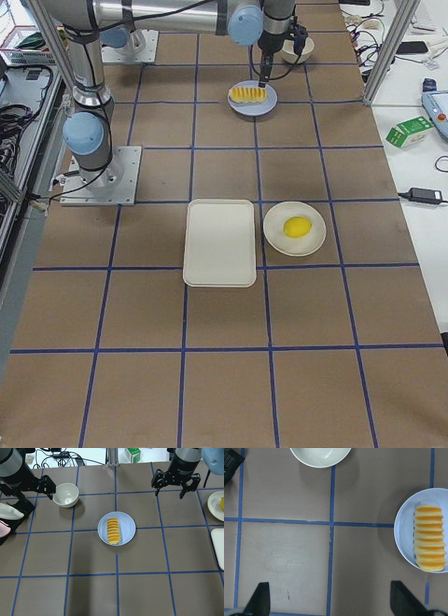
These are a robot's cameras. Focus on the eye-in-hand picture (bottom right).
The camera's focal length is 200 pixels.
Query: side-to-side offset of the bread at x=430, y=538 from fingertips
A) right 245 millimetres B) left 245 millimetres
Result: A
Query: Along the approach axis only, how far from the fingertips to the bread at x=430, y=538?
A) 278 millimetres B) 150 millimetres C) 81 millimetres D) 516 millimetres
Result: A
